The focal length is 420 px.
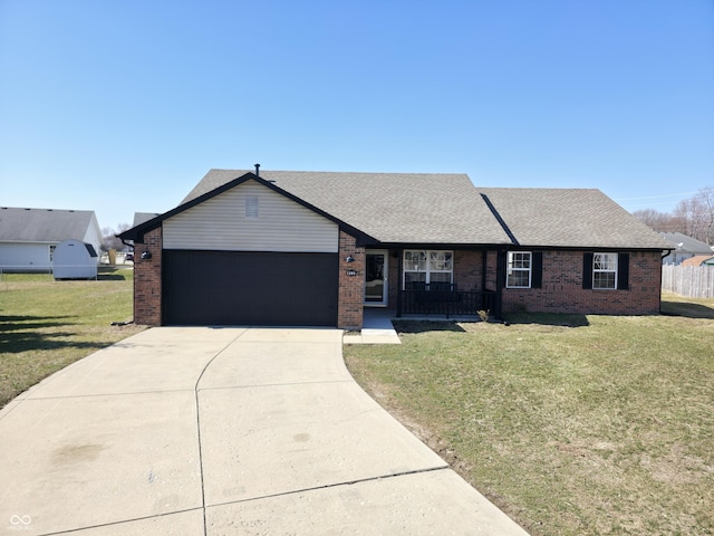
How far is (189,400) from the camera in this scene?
5898mm

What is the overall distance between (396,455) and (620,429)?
2984mm

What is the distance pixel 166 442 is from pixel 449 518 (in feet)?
10.1

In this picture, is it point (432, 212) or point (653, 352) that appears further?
point (432, 212)

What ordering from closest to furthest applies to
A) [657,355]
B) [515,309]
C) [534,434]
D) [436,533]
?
1. [436,533]
2. [534,434]
3. [657,355]
4. [515,309]

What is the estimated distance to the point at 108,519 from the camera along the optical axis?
10.7 feet

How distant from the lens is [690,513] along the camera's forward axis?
3553 mm

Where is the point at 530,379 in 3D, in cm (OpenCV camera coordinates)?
(294, 188, 714)

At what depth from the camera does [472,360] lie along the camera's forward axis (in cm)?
827

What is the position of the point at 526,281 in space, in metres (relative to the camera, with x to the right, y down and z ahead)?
(6.02, 0.50, 15.02)

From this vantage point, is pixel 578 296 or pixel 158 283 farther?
pixel 578 296

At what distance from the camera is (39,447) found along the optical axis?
4.44 metres

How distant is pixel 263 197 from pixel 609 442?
9476 mm

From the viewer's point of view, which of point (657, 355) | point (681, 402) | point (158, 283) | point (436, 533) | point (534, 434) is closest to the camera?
point (436, 533)

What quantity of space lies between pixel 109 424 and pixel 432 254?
1137cm

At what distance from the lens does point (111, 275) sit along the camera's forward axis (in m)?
32.4

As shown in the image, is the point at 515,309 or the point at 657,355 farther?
the point at 515,309

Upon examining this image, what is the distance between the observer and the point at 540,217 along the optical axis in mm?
16609

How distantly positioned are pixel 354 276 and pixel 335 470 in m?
7.74

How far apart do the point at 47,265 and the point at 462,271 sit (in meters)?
37.2

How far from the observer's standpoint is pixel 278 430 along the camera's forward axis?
496cm

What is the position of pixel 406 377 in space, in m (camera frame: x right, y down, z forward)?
(0.84, 1.86, 7.15)

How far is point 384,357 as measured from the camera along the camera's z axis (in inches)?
334
